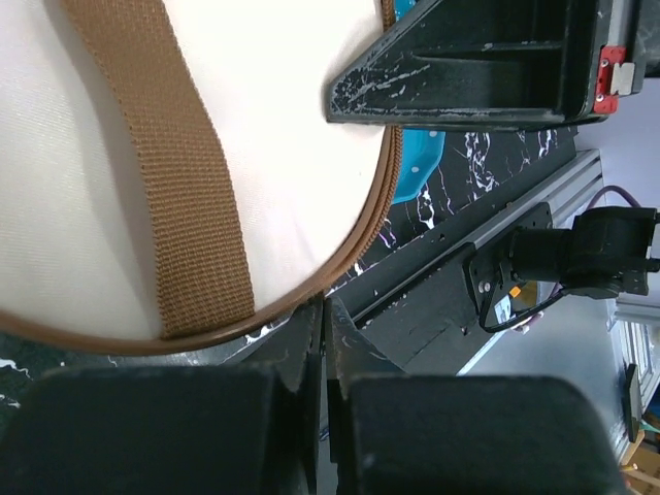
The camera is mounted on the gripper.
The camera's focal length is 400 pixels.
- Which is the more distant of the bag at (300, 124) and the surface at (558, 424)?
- The bag at (300, 124).
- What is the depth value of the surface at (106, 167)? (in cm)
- Roughly 9.9 cm.
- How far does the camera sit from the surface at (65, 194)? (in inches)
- Roughly 3.8 in.
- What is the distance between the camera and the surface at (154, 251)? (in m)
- Roughly 0.103 m.
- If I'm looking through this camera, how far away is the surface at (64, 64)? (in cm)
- Roughly 9.3 cm.
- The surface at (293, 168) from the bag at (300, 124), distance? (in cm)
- Roughly 1.5 cm.
